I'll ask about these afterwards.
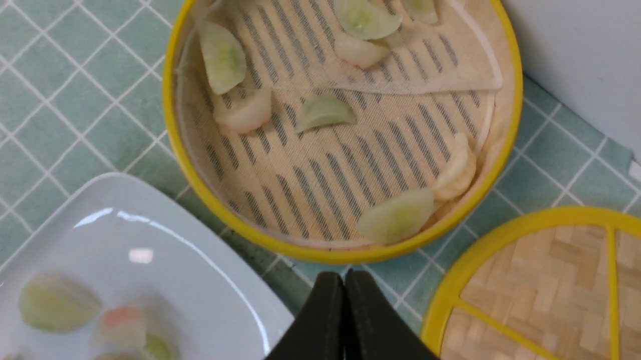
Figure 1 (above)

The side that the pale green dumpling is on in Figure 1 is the left.
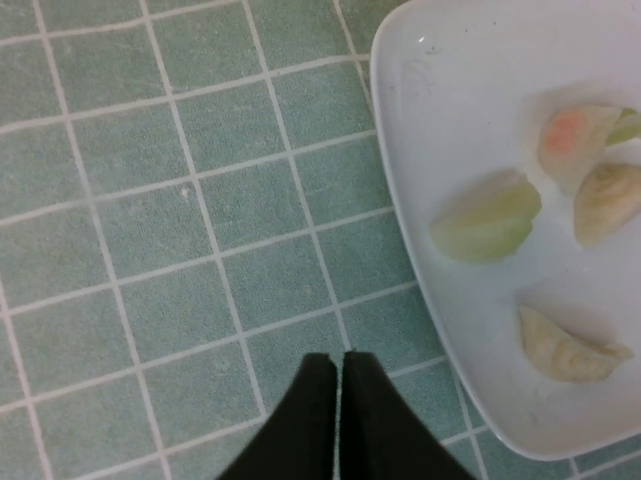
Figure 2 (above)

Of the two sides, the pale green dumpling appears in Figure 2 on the right.
